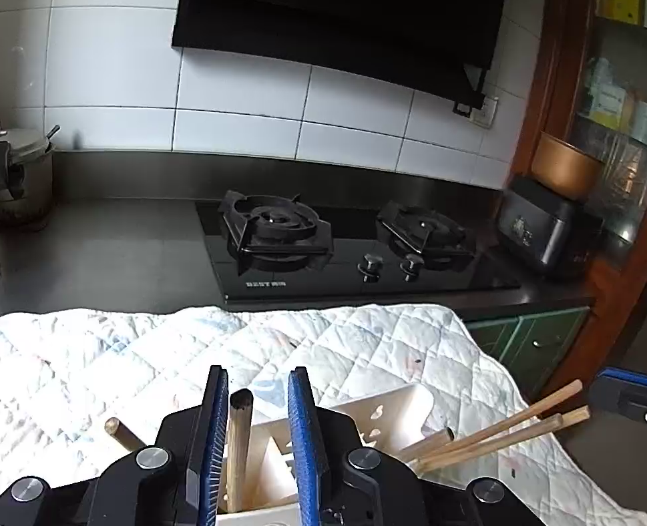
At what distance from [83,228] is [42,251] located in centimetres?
12.6

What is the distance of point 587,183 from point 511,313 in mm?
461

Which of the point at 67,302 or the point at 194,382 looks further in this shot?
the point at 67,302

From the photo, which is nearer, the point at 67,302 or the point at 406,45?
the point at 67,302

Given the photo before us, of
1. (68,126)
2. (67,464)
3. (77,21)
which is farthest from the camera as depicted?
(68,126)

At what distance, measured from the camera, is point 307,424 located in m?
0.090

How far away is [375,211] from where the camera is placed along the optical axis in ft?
3.963

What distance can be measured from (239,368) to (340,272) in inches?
15.15

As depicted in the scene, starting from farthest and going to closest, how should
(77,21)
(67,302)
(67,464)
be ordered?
(77,21) > (67,302) > (67,464)

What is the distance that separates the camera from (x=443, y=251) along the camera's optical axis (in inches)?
39.21

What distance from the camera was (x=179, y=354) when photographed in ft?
1.554

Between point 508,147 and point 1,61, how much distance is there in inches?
62.26

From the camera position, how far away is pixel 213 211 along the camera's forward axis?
947 mm

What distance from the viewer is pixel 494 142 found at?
1330mm

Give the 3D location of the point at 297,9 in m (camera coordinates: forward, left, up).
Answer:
(0.826, 0.039, 0.587)

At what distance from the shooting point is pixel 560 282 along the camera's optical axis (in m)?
1.100

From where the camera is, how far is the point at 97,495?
0.058 metres

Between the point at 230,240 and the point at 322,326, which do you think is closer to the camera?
the point at 322,326

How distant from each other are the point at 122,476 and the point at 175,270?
66.6 cm

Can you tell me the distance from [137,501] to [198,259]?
0.709m

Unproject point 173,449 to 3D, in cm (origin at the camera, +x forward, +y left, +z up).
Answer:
(7.7, 3.1, -4.0)

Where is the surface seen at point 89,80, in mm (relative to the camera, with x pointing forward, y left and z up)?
(777, 524, 435)

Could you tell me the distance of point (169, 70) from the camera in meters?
0.847
